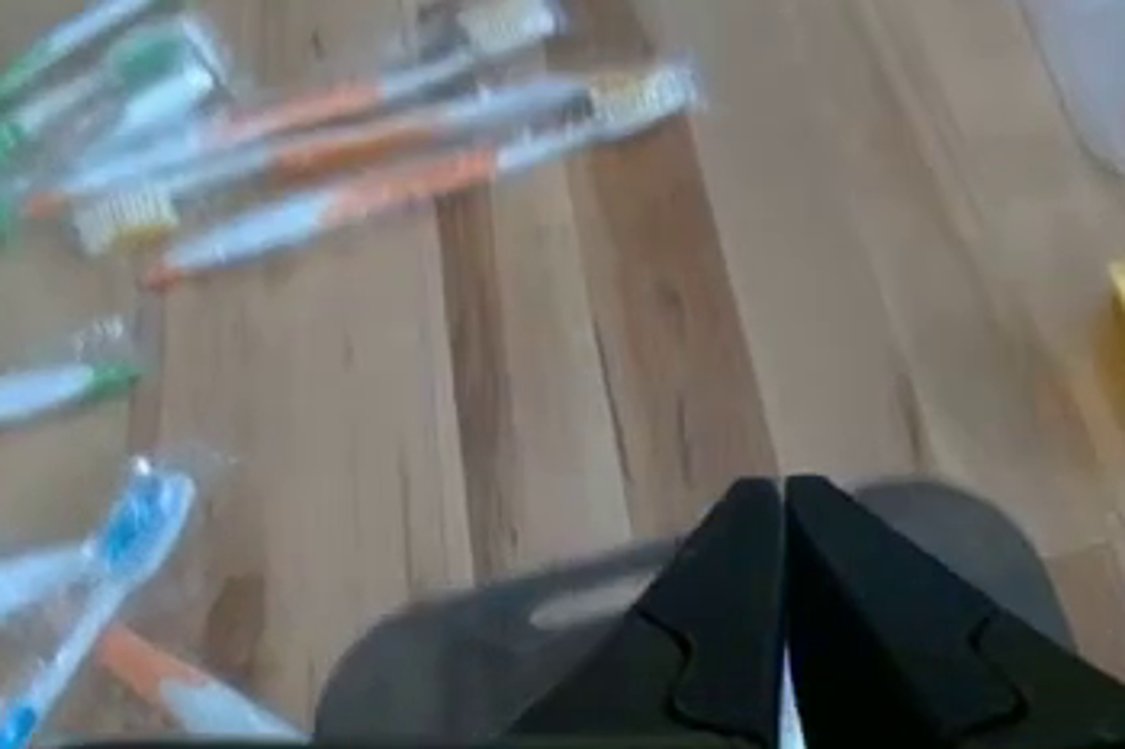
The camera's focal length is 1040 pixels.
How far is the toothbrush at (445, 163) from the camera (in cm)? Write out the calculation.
Physical size ≈ 18.4 cm
Edges: (163, 255), (692, 83)
Apparent size = sqrt((692 - 163)^2 + (255 - 83)^2) = 556 px
Depth = focal length * physical size / apparent size = 1040 * 18.4 / 556 = 34.4 cm
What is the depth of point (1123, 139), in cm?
33.1
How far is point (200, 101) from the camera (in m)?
0.360
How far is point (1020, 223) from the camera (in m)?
0.330
